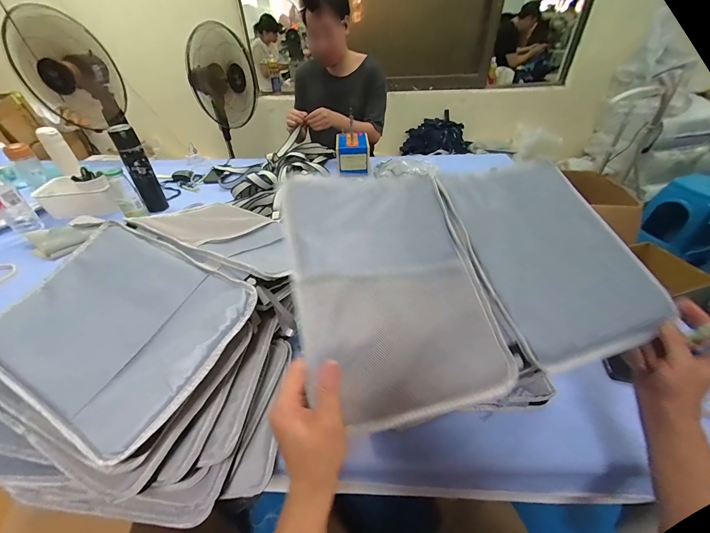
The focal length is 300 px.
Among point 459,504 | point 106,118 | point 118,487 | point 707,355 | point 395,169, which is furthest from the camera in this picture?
point 106,118

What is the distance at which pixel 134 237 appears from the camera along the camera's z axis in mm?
432

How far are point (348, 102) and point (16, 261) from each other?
1.369 metres

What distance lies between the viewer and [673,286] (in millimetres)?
1070

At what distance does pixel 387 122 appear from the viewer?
7.340 ft

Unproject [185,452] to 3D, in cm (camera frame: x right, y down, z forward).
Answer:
(-19.0, 20.8, 33.4)

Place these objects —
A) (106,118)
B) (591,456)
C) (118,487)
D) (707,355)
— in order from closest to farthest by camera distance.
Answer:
(118,487) < (707,355) < (591,456) < (106,118)

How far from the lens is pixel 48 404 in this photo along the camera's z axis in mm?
310

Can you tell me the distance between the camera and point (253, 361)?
422 millimetres

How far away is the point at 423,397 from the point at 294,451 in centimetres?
13.1

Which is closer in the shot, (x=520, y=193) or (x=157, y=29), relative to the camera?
(x=520, y=193)

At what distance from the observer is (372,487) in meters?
0.495

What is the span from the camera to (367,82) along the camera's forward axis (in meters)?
1.372

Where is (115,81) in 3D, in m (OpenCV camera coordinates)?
(-1.065, -0.819, 1.324)

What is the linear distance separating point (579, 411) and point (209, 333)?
541 millimetres

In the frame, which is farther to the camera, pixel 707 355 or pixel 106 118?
pixel 106 118

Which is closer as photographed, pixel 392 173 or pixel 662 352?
pixel 662 352

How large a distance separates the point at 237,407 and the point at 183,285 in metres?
0.173

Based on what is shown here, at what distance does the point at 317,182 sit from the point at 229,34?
1.562m

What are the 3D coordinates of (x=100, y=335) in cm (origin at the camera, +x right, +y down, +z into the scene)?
(-30.0, 8.1, 35.2)

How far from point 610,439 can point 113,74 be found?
2.006m

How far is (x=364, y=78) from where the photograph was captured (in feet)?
4.477

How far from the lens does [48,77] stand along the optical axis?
1.239m
